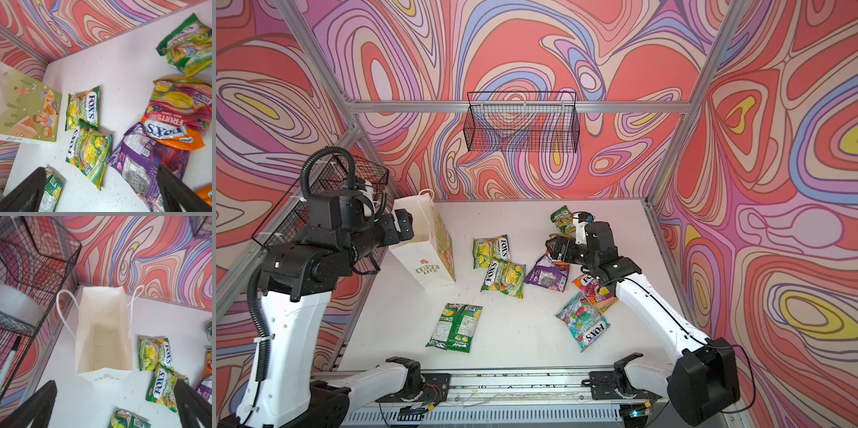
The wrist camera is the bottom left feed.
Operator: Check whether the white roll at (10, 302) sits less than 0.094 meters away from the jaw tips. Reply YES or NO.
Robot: NO
